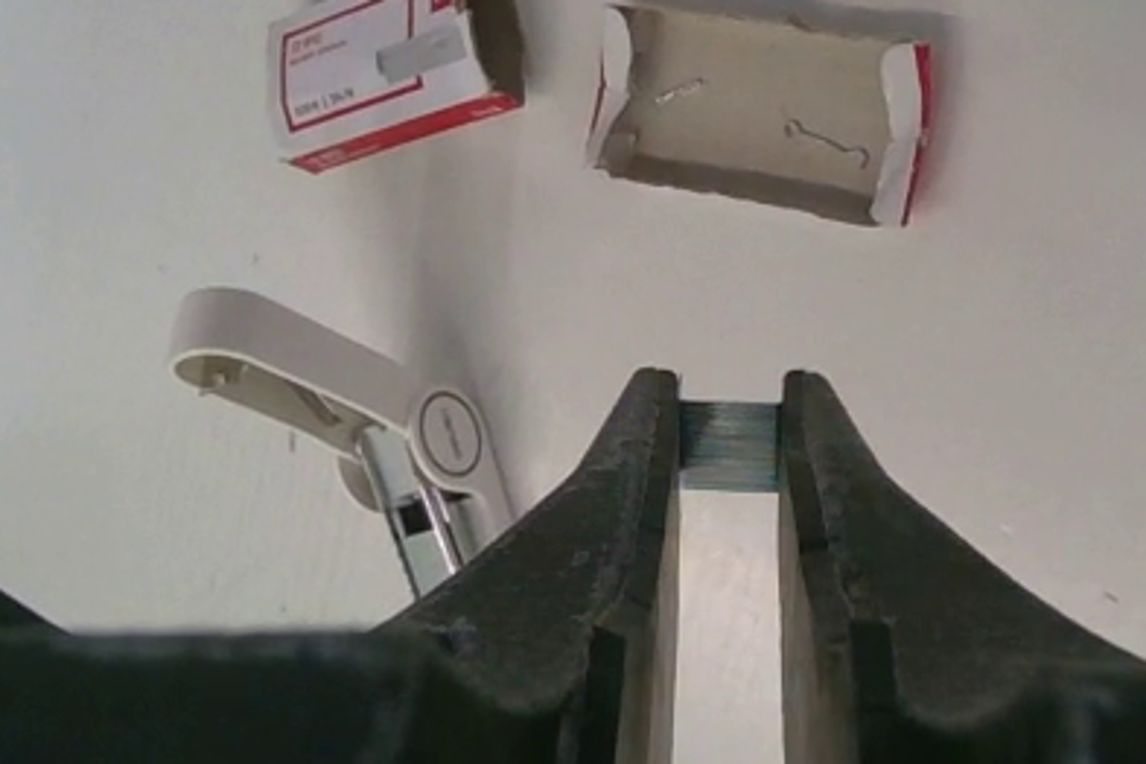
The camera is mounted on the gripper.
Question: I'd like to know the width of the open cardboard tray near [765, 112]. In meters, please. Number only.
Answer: 0.038

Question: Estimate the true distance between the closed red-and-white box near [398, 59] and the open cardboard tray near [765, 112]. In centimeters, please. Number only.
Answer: 9.0

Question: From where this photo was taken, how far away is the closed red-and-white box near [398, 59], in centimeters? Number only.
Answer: 29.5

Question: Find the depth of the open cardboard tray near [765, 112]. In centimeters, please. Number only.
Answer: 27.2

